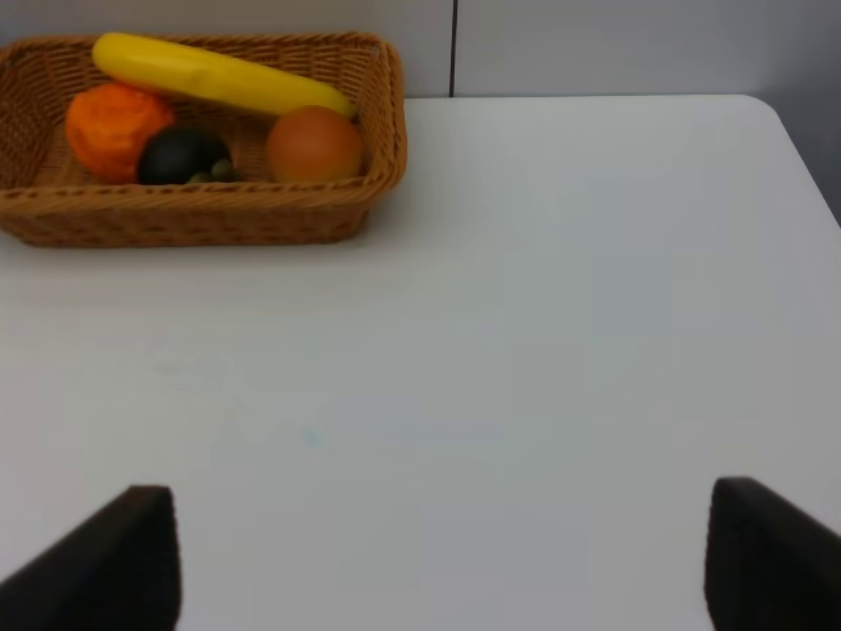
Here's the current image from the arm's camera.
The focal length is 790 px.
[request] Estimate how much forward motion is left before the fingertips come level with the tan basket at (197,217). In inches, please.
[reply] Approx. 15.2in
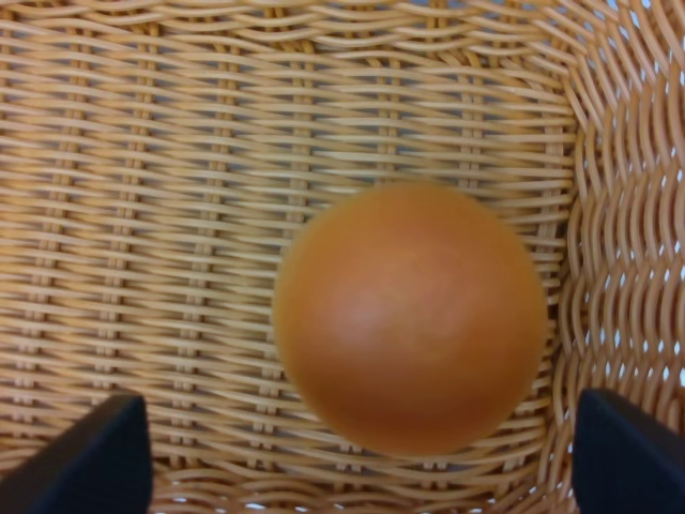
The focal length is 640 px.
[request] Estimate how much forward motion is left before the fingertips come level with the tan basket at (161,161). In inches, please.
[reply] Approx. 3.7in
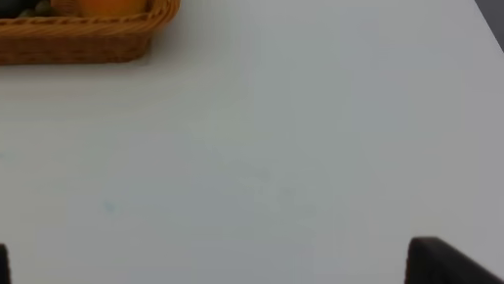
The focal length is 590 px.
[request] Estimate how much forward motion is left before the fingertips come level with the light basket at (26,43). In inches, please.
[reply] Approx. 15.3in
